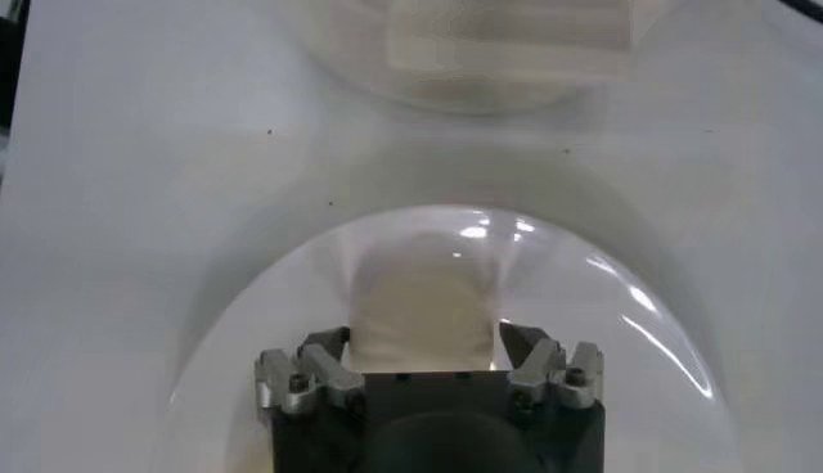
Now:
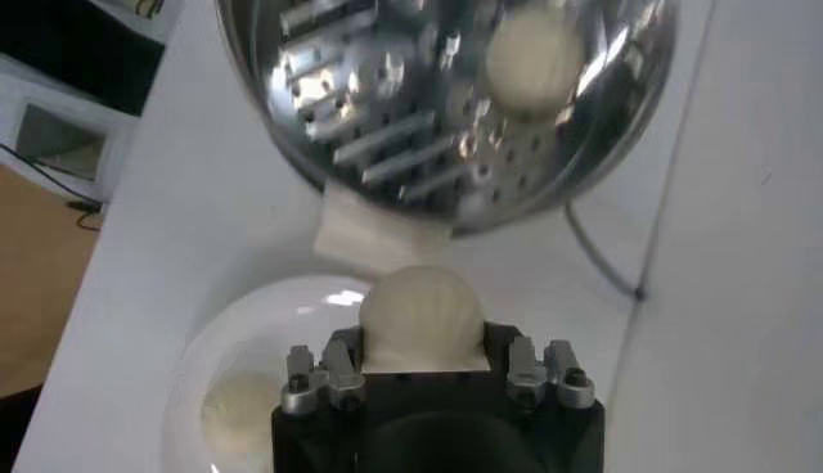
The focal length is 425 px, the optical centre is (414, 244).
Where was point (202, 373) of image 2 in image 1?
[209, 441]
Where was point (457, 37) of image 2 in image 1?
out of view
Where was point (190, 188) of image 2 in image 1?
[126, 135]
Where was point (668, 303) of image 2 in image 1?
out of view
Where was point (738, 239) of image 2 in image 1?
out of view
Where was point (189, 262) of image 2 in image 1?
[150, 256]
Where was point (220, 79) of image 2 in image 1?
out of view
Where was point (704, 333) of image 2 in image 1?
out of view
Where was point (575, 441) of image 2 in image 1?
on the gripper
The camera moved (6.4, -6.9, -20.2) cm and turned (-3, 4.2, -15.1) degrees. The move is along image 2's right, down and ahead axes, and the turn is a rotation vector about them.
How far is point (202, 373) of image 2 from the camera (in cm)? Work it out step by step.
Same point in image 1: (209, 441)
Lens distortion: small
Without the rotation = (209, 441) rotated by (3, -4.2, 15.1) degrees = (131, 358)
Parallax in x = 131 - 202 = -71 px
Pixels from centre = 131 - 414 = -283 px
Depth = (focal length * move right - pixels from centre * move ahead) / parallax = (425 * 6.4 - (-283) * (-20.2)) / (-71) = (2720 - 5716.6) / (-71) = -2996.6 / (-71) = 42.2 cm
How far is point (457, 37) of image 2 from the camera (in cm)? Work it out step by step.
Same point in image 1: out of view, so can't triangulate
Depth by eye: about 32.7 cm
